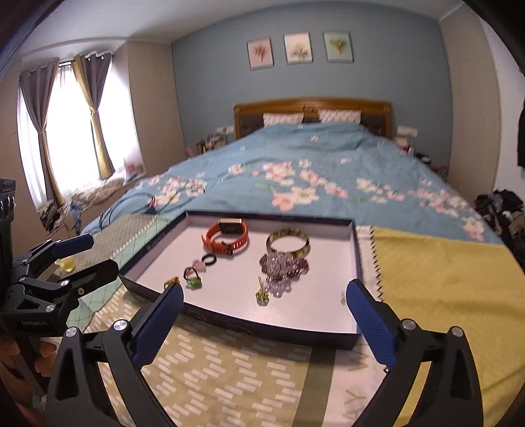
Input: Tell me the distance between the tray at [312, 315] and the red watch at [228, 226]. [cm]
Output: 19.4 cm
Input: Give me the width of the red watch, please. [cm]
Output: 7.1 cm
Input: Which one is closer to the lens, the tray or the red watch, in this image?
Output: the tray
